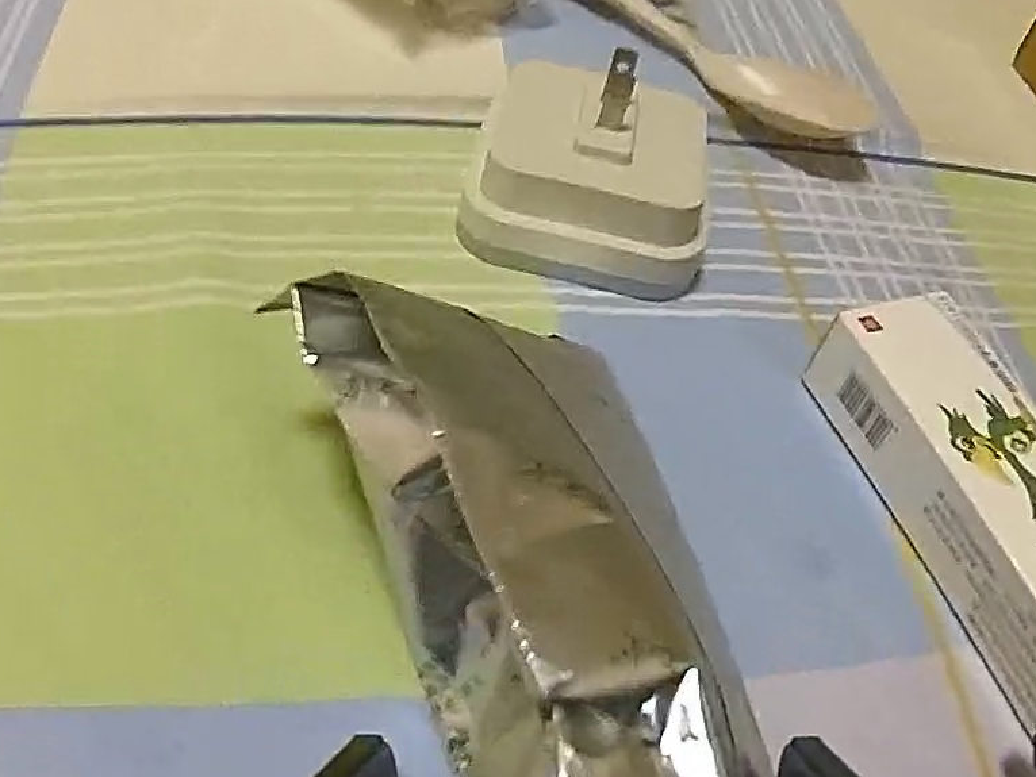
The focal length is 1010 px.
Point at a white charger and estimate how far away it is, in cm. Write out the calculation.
Pixel: (591, 168)
Edges: (482, 137), (705, 189)
Size in the image = √((705 - 482)² + (189 - 137)²) = 229 px
Real size ≈ 5.7 cm
Distance = focal length × real size / size in the image = 1010 × 5.7 / 229 = 25.1 cm
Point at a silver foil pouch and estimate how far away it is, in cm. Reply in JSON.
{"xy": [598, 741], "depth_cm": 11.8}
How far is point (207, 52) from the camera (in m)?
0.27
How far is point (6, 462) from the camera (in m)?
0.19
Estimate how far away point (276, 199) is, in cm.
24.4
